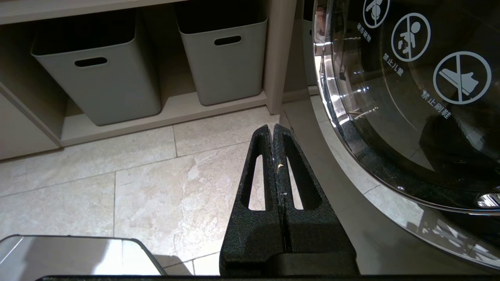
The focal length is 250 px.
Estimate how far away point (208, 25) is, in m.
0.865
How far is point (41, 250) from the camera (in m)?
0.422
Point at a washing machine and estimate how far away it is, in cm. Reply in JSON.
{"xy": [405, 129], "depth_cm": 32.1}
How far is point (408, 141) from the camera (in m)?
0.317
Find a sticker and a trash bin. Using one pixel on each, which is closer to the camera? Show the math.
Sticker: at (466, 73), depth ≈ 24.3 cm
Trash bin: at (221, 20), depth ≈ 86.1 cm
Depths: 24.3 < 86.1
Closer to the camera: sticker
